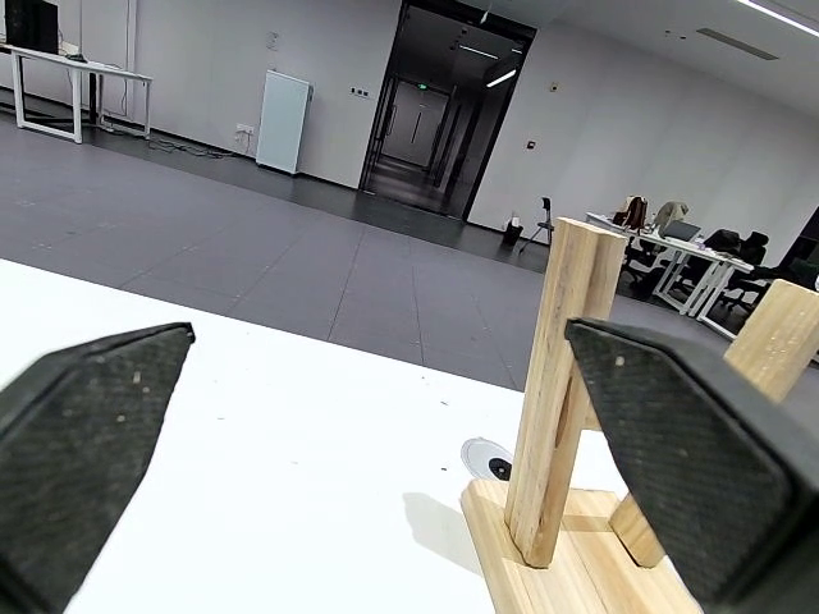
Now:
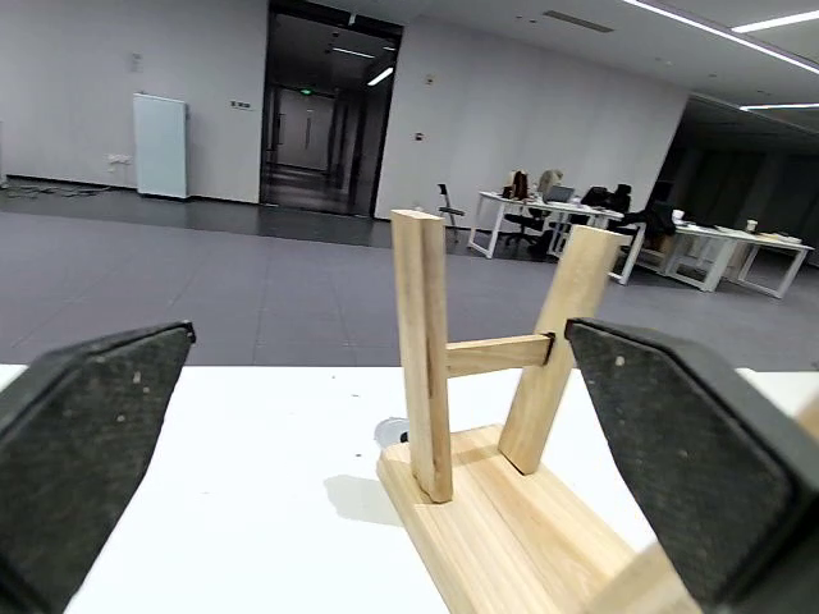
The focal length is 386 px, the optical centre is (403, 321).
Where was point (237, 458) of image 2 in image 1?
[320, 447]
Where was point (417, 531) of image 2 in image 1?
[503, 589]
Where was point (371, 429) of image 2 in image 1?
[459, 445]
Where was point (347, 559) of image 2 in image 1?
[421, 597]
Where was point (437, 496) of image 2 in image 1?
[532, 559]
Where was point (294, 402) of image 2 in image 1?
[380, 399]
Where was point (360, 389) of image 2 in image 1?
[447, 401]
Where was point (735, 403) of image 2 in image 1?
on the gripper
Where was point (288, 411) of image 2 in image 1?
[373, 408]
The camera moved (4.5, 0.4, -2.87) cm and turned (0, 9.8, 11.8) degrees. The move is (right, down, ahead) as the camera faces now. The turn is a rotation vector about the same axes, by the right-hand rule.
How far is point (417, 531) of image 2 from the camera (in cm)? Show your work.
Match in image 1: (503, 589)
Lens distortion: small
Without the rotation = (503, 589) rotated by (0, -9.8, -11.8) degrees = (485, 560)
Parallax in x = 485 − 417 = 68 px
Pixels from centre = 485 − 403 = 82 px
Depth = (focal length × move right − pixels from centre × move ahead) / parallax = (386 × 4.5 − 82 × (-2.87)) / 68 = (1737 − (-235.34)) / 68 = 1972.34 / 68 = 29.0 cm
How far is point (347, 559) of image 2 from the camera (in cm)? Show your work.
Match in image 1: (421, 597)
Lens distortion: small
Without the rotation = (421, 597) rotated by (0, -9.8, -11.8) degrees = (411, 593)
Parallax in x = 411 − 347 = 64 px
Pixels from centre = 411 − 403 = 8 px
Depth = (focal length × move right − pixels from centre × move ahead) / parallax = (386 × 4.5 − 8 × (-2.87)) / 64 = (1737 − (-22.96)) / 64 = 1759.96 / 64 = 27.5 cm
